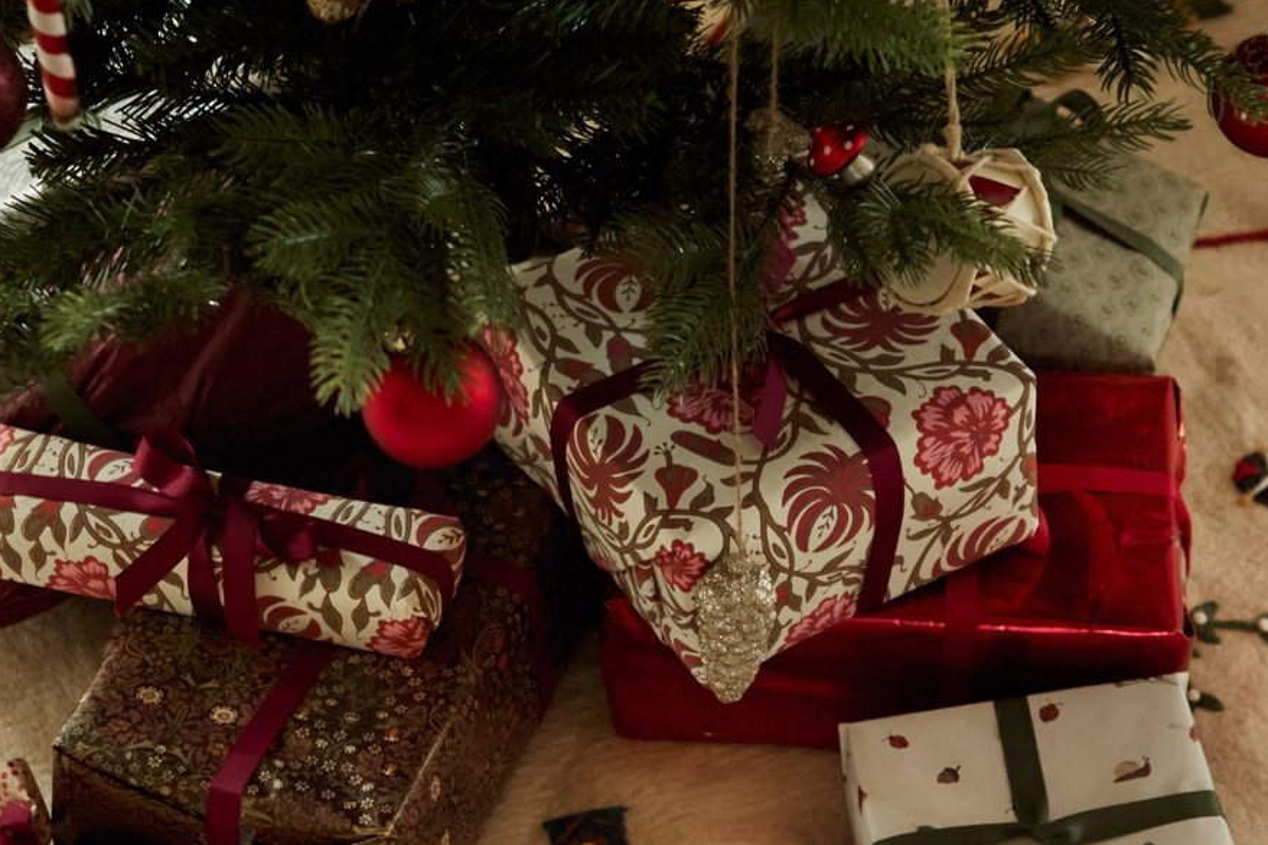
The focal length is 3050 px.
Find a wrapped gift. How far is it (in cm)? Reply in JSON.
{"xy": [977, 607], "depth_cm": 164.0}
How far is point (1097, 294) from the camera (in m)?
1.75
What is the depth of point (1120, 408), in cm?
170.2
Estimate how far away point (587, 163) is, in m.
1.57
